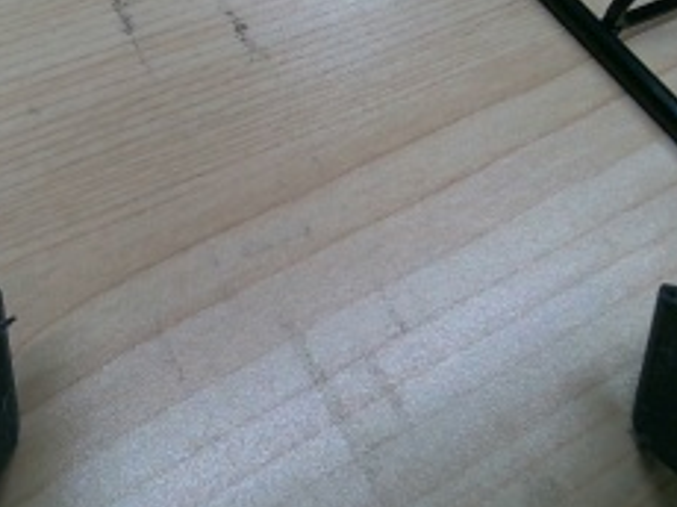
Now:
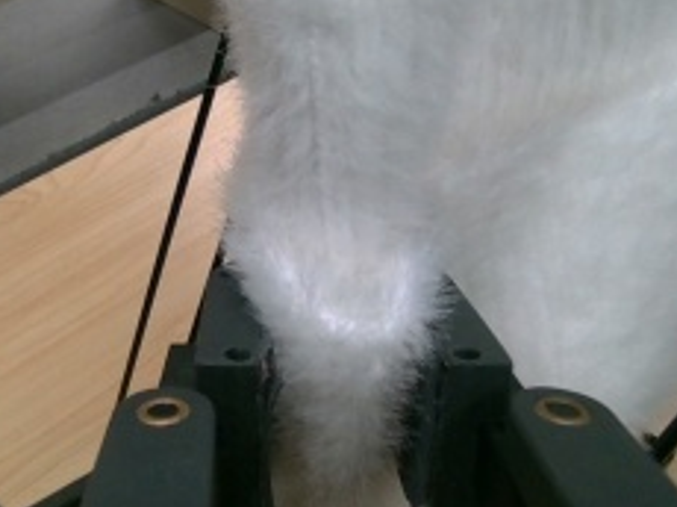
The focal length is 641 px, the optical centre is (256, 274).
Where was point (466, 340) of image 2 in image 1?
moved
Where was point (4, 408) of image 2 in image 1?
out of view
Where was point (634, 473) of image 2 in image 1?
on the gripper
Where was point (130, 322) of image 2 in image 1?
out of view
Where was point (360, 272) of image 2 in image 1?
out of view
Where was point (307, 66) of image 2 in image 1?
out of view
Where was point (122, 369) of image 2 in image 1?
out of view
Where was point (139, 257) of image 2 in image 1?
out of view
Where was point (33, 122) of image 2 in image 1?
out of view
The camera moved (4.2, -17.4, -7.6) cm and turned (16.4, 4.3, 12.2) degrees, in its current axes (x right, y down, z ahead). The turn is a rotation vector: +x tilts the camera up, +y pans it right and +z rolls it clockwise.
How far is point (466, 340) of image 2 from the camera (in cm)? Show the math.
In image 1: it moved, so can't triangulate
Estimated depth ≈ 8.1 cm
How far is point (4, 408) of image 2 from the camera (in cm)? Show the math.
In image 1: out of view, so can't triangulate
Estimated depth ≈ 31.4 cm
